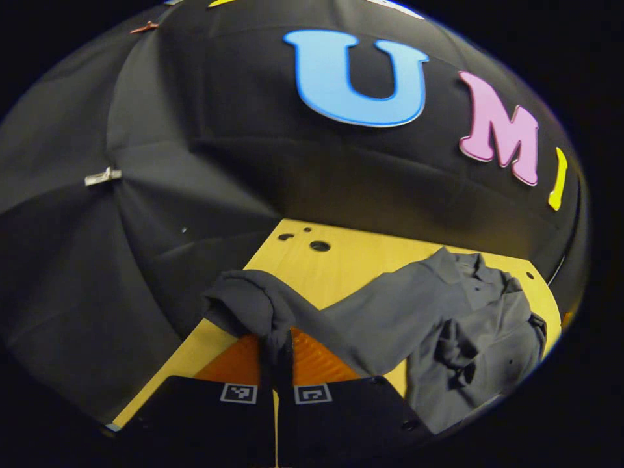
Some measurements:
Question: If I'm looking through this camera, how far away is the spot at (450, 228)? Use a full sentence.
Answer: Judging by eye, the spot at (450, 228) is 20.7 inches from the camera.

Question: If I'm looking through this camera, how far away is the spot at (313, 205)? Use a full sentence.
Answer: Judging by eye, the spot at (313, 205) is 23.4 inches from the camera.

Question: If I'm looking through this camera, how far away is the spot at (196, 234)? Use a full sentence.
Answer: Judging by eye, the spot at (196, 234) is 21.5 inches from the camera.

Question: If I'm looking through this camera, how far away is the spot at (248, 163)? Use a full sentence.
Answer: Judging by eye, the spot at (248, 163) is 20.1 inches from the camera.

